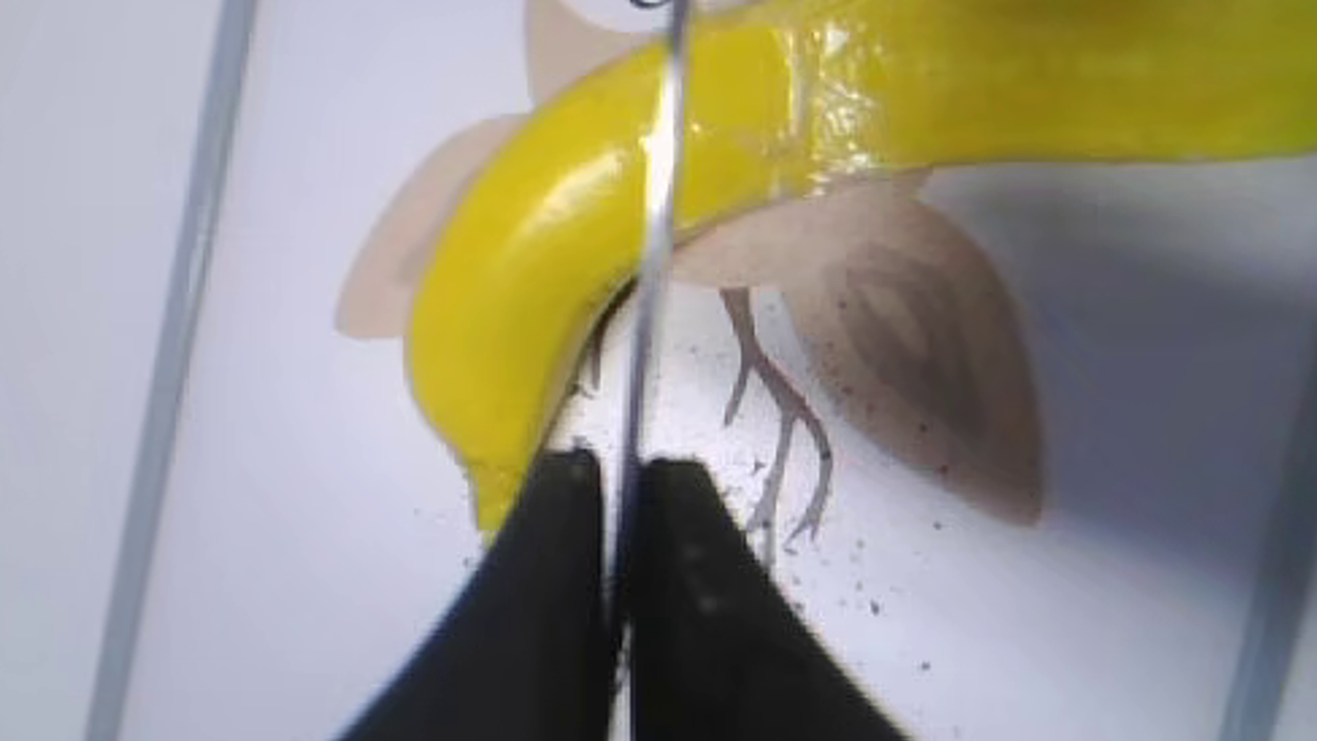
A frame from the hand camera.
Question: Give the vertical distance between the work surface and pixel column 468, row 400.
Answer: Its height is 2.6 cm.

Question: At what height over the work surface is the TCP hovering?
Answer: The drop is 13.8 cm.

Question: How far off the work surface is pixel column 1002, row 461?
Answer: Its height is 0.0 cm.

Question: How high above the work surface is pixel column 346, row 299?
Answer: It's 0.0 cm up.

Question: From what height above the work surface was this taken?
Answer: It's 25.0 cm up.

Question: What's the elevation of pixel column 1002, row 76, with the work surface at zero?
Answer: It's 2.9 cm up.

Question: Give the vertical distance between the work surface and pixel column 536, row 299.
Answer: It's 3.0 cm up.

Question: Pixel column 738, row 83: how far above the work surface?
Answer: Its height is 3.0 cm.

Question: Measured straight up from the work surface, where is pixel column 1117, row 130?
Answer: Its height is 2.5 cm.

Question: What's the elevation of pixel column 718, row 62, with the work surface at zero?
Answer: It's 2.9 cm up.

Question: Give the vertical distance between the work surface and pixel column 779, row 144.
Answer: Its height is 2.8 cm.

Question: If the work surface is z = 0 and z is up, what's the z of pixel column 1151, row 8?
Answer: It's 2.5 cm up.

